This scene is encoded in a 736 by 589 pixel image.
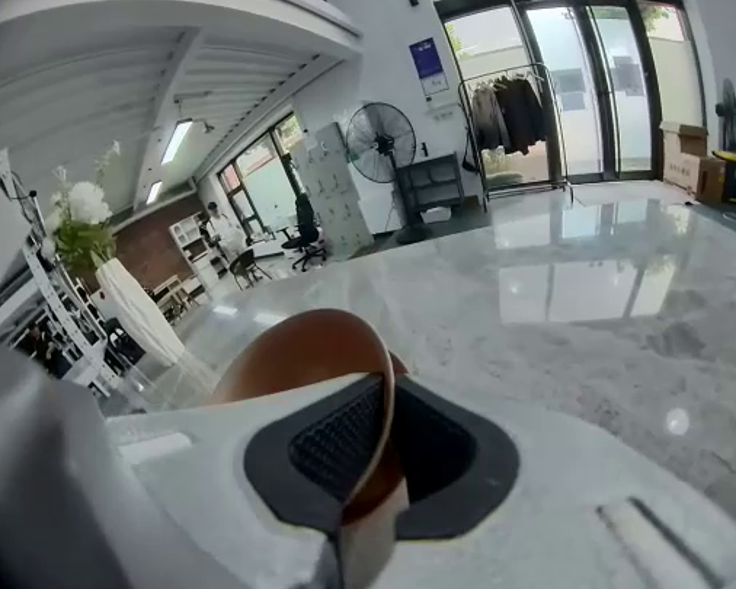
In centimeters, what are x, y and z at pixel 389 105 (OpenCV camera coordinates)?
(21.8, -233.4, 213.3)

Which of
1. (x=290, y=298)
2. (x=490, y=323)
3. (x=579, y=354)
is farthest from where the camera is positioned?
(x=290, y=298)

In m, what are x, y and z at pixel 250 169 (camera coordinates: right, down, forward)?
(-2.630, -2.648, 4.092)

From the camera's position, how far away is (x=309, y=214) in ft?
11.805

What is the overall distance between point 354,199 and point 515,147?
2.107 m

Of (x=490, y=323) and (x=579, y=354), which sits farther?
(x=490, y=323)

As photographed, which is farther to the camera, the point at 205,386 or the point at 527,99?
the point at 527,99

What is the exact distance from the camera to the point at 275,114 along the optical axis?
288.7 centimetres

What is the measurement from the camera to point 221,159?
12.951ft

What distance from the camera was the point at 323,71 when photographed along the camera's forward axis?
7.038 ft

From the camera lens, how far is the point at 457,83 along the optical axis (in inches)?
67.33

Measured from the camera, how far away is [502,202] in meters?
2.319

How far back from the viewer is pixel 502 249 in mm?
270

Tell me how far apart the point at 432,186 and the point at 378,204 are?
0.739 metres

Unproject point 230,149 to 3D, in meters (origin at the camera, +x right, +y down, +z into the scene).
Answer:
(-3.003, -2.962, 3.694)

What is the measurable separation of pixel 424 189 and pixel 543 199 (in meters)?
1.519

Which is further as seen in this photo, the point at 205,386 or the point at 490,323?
the point at 205,386

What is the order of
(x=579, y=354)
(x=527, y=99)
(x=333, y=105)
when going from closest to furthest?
(x=579, y=354) < (x=527, y=99) < (x=333, y=105)

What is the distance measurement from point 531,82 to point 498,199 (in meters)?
1.552

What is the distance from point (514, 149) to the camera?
1.712 meters

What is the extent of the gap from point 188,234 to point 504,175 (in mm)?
6823

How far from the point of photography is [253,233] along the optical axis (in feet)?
16.453

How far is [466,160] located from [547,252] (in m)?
2.687
